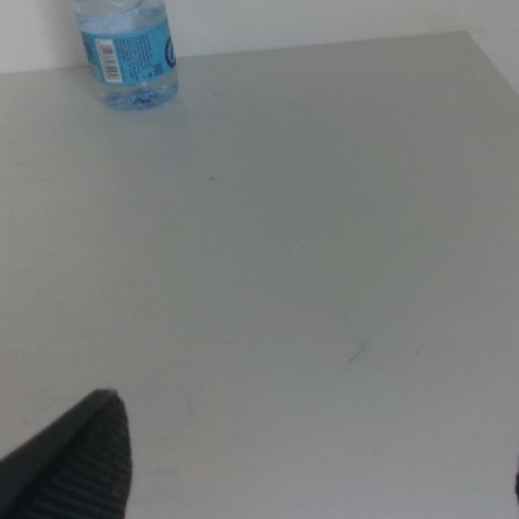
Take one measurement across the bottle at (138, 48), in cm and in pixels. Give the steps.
Real span: about 6.5 cm
Edge pixels: (88, 59), (171, 42)
Span in pixels = sqrt((171 - 88)^2 + (59 - 42)^2) = 85 px
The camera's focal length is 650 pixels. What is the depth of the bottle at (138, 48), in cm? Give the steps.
Distance = focal length * real span / span in pixels = 650 * 6.5 / 85 = 49.7 cm
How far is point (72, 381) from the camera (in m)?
0.299
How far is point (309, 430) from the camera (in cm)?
26.8
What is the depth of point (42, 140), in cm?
49.0
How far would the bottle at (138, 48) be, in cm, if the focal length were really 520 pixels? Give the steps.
Distance = focal length * real span / span in pixels = 520 * 6.5 / 85 = 39.8 cm
